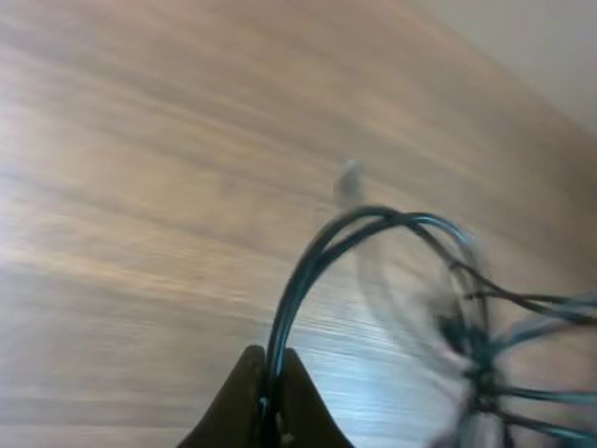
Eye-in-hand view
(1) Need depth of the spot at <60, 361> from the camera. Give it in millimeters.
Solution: 234 mm
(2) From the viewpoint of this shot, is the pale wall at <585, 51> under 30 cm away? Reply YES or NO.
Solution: NO
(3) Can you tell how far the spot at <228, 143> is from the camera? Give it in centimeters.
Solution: 31.8 cm
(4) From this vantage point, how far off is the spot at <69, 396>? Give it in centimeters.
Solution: 23.3 cm
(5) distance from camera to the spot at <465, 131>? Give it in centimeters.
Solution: 48.7 cm
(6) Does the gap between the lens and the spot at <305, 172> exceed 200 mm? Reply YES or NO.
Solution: YES
